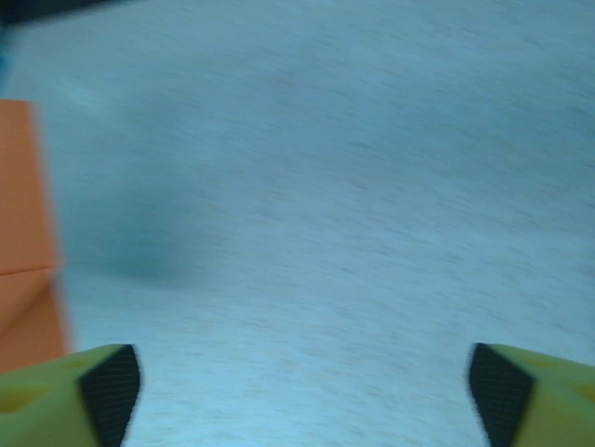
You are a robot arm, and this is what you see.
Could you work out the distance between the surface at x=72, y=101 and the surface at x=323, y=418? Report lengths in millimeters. Approximately 589 millimeters.
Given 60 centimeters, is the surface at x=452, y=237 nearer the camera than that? Yes
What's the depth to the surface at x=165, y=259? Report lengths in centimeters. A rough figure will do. Estimated at 42 centimeters.
